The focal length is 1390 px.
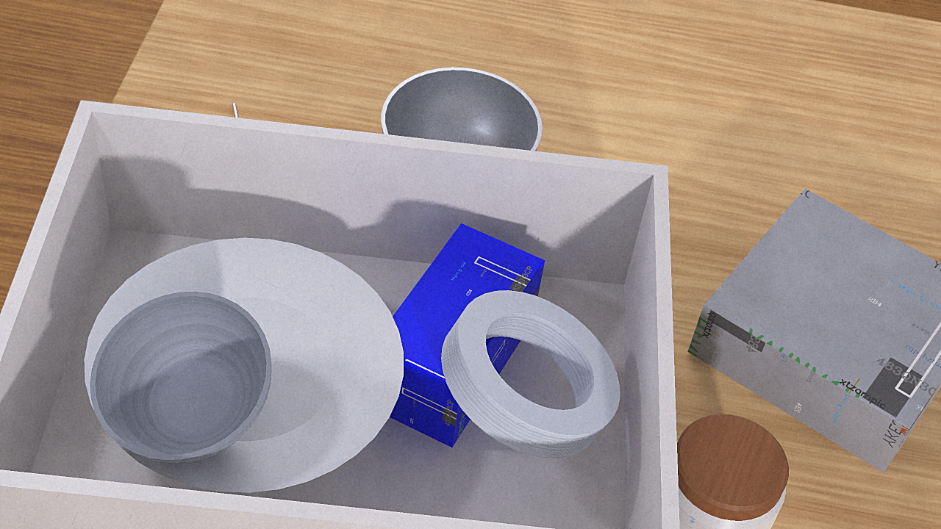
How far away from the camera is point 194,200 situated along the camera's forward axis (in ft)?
3.245

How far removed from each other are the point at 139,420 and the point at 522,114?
16.26 inches

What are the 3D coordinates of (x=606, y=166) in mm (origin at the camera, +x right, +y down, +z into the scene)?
(92, -66, 938)

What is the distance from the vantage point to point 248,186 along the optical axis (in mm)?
974

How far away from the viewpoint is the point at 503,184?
955mm

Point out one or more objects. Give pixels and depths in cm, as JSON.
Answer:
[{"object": "bowl", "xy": [181, 377], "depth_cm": 83.8}]

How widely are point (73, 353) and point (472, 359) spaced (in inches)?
11.57

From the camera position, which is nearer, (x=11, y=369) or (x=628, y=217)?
(x=11, y=369)

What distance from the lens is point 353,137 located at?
3.069 feet

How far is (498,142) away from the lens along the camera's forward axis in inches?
43.33

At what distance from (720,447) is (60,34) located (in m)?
1.658

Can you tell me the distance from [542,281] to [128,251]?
303 millimetres

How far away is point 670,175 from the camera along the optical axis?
3.638ft

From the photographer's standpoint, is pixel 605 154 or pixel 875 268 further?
pixel 605 154

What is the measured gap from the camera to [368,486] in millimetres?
895

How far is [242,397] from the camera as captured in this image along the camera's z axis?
82.8 centimetres

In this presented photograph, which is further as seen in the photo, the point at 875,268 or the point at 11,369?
the point at 875,268

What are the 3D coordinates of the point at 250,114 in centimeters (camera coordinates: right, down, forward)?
(-17.7, -12.0, 111.2)
